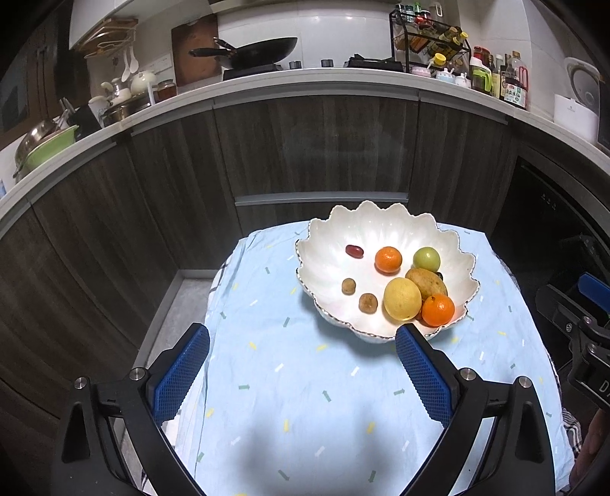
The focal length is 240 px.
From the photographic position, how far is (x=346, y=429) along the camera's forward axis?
211mm

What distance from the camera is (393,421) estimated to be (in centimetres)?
20.9

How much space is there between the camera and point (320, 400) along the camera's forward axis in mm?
241

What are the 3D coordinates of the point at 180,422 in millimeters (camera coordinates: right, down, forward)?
(-153, 205, 212)

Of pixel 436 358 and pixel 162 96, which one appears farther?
pixel 162 96

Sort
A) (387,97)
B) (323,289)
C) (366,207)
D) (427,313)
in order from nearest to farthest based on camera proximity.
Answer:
(427,313), (323,289), (366,207), (387,97)

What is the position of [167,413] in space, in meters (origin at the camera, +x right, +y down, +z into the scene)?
(-0.048, 0.055, 0.060)

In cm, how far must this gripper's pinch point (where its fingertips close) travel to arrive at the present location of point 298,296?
23.0

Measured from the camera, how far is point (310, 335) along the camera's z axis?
1.012 feet

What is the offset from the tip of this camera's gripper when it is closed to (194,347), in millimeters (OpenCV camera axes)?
(-46, 3, -42)

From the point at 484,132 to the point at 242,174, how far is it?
2.647 feet

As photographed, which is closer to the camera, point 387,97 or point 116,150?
point 387,97

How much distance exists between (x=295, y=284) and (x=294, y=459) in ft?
0.862

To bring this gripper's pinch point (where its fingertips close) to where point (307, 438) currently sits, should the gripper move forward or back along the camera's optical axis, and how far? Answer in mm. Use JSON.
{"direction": "forward", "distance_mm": 75}

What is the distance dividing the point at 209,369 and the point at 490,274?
50.6 centimetres

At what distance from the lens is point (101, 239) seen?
0.533 meters

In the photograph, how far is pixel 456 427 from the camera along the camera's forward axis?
4.1cm

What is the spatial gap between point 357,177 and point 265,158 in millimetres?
286

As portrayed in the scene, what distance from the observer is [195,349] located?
0.293 ft

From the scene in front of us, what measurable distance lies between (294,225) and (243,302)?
0.714 ft

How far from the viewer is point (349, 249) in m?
0.406

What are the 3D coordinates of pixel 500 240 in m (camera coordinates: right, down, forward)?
(0.758, -0.074, 0.653)

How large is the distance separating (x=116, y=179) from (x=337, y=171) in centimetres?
74.1

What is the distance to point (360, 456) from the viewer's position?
0.182m

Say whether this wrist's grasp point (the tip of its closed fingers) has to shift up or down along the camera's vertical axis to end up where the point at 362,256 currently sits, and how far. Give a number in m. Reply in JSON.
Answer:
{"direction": "up", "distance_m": 0.040}

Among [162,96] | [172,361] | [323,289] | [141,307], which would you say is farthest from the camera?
[162,96]
